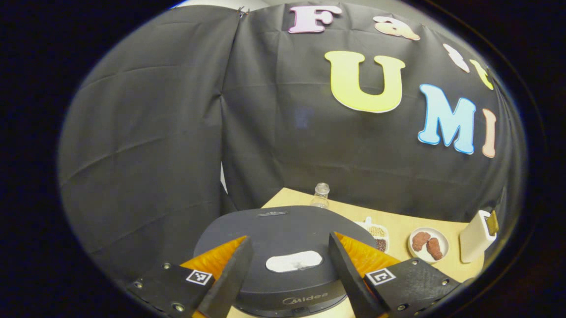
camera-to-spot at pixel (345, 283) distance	6.9 cm
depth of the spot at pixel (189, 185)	68.5 cm
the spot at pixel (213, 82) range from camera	68.3 cm
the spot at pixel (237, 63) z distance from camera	69.5 cm
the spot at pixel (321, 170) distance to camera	70.8 cm
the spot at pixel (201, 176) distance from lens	73.6 cm
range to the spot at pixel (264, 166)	81.2 cm
